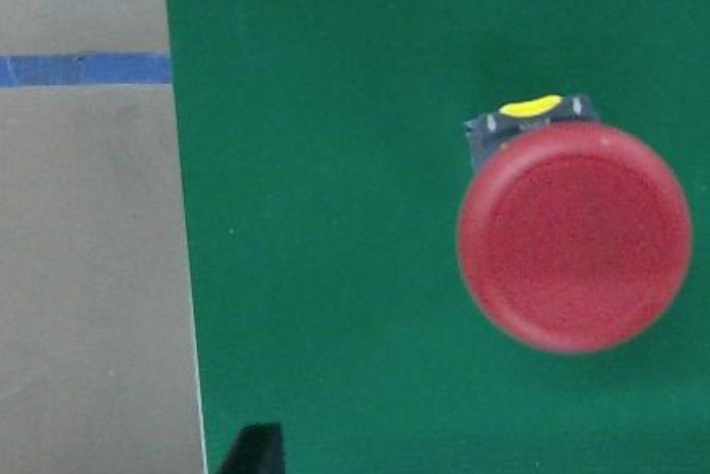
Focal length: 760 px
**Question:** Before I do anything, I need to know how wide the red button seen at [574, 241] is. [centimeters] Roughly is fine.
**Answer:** About 5 cm, judging by the image.

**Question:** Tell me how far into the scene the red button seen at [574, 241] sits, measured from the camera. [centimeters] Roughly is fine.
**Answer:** It's about 15 cm away.

